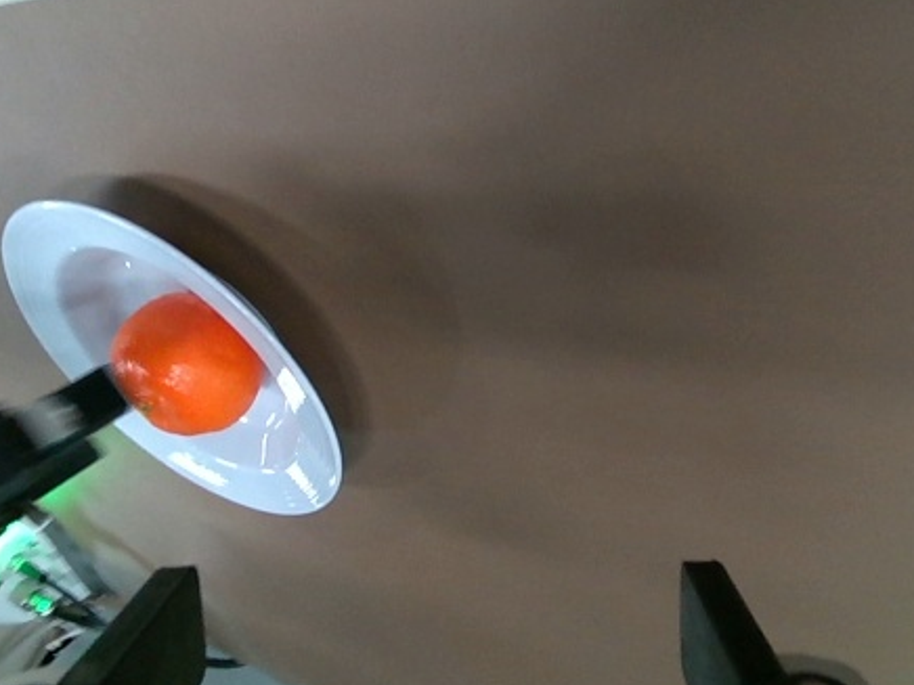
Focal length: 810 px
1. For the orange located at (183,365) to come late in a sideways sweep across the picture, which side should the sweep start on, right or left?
right
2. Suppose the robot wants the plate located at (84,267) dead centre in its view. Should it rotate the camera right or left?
left
